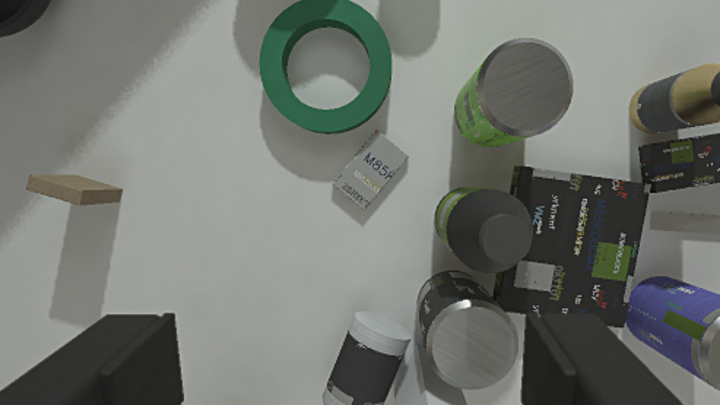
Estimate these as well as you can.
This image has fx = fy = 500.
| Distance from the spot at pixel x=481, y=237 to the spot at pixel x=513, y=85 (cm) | 10.7 centimeters |
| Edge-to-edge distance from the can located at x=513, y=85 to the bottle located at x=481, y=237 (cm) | 3.8 centimeters |
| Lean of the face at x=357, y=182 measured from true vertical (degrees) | 90° |
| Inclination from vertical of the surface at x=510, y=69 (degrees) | 90° |
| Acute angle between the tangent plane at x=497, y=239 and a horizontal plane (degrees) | 0° |
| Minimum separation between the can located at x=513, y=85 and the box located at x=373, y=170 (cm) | 5.1 centimeters |
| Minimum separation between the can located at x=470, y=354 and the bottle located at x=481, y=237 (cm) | 1.8 centimeters |
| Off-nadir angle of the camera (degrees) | 4° |
